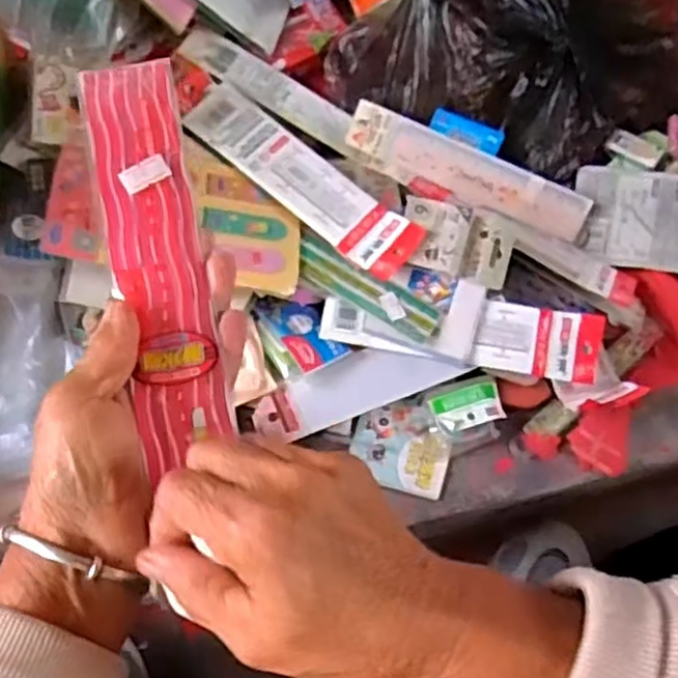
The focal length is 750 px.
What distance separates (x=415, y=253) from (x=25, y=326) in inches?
11.51

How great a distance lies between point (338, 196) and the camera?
597 mm

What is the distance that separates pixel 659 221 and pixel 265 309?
32.1 cm

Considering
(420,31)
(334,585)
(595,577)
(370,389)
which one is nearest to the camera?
(334,585)

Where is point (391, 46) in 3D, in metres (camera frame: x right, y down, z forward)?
(0.039, -0.228, 0.642)

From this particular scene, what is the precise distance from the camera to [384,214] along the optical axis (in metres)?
0.597

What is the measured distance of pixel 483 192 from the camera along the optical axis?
0.635 m

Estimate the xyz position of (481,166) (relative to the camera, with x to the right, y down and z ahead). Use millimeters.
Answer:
(111, -133, 634)

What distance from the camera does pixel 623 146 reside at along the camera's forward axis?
659 millimetres

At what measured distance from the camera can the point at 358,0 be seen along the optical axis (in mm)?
699

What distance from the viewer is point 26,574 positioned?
10.36 inches

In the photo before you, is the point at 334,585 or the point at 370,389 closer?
the point at 334,585

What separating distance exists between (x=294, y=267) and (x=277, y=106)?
0.508 ft

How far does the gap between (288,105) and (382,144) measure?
3.29 inches

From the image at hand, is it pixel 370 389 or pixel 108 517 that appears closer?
pixel 108 517

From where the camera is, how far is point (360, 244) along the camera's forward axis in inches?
22.94

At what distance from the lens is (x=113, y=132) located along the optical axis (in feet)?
1.176

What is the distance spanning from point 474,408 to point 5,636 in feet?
1.292

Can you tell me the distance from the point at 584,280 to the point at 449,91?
188 millimetres

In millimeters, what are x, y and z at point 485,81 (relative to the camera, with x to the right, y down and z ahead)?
(114, -200, 645)

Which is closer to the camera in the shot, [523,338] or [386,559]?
[386,559]

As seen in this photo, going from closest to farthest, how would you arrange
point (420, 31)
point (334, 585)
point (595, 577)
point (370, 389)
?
point (334, 585) < point (595, 577) < point (370, 389) < point (420, 31)

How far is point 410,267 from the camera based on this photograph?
1.901ft
